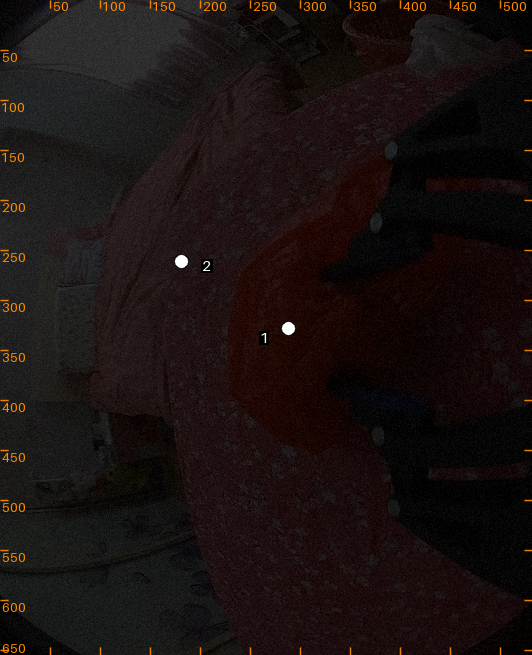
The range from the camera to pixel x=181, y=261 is 280 mm.
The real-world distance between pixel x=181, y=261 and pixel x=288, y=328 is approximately 224 mm.
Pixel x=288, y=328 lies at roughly 101 mm from the camera.
